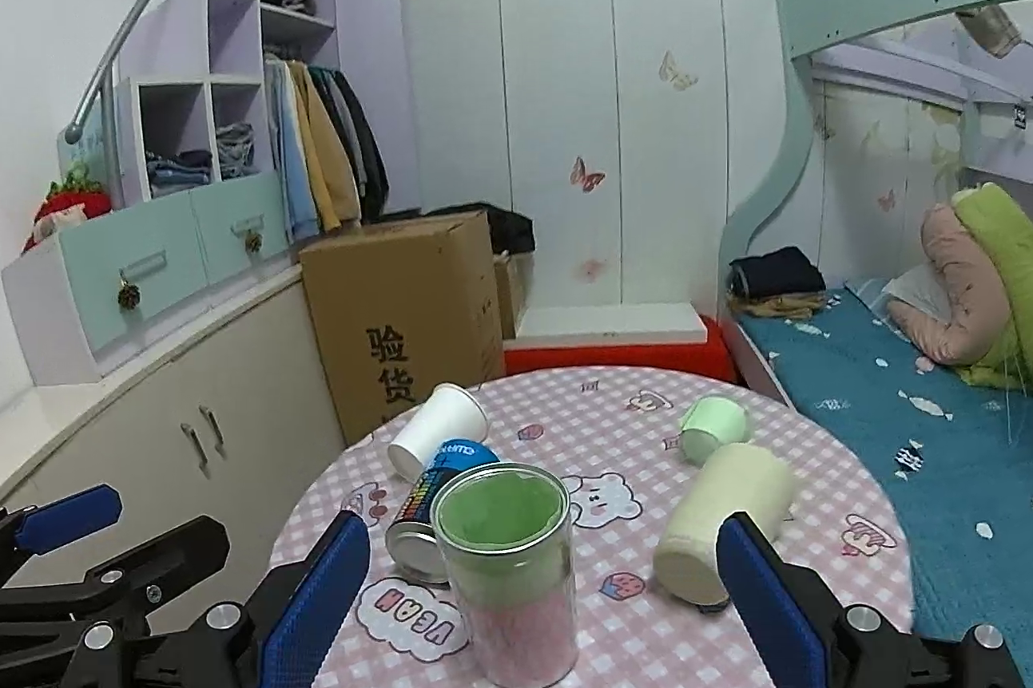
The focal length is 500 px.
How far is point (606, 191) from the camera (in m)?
1.680
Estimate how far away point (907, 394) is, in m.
1.023
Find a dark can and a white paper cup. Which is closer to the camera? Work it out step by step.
Dark can: at (412, 545), depth ≈ 32.8 cm
White paper cup: at (452, 412), depth ≈ 47.3 cm
Depths: 32.8 < 47.3
Answer: dark can
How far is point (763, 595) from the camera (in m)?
0.090
